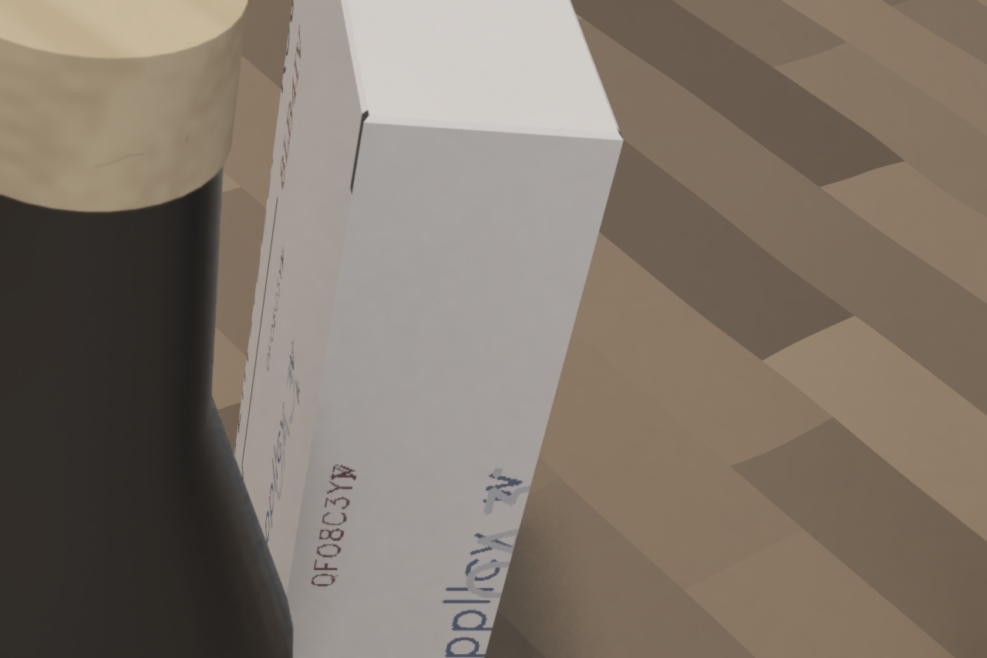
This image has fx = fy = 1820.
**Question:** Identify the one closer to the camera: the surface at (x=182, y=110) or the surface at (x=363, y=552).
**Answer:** Should be the surface at (x=182, y=110).

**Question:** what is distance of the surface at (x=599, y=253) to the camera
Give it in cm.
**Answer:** Estimated at 56.0 centimetres.

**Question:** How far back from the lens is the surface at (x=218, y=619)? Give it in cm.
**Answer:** That's 21.2 centimetres.

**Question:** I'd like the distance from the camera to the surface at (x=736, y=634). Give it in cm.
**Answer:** The depth is 44.4 centimetres.

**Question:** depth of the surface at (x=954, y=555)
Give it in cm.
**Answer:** 48.1 centimetres or so.

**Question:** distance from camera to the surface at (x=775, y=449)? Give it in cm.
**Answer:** Estimated at 50.2 centimetres.

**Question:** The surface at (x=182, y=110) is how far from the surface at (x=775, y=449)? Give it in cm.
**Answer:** I get 35.2 centimetres.

